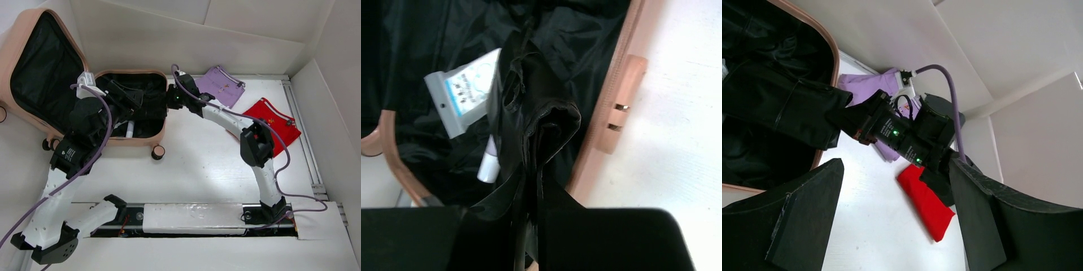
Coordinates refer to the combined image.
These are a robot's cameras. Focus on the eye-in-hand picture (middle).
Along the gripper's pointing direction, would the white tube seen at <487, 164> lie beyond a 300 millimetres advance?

nope

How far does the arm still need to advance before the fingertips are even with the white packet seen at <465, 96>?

Estimated 188 millimetres.

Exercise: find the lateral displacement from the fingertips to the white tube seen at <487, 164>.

Something like 79 millimetres left.

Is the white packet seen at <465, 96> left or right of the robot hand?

From what I can see, left.

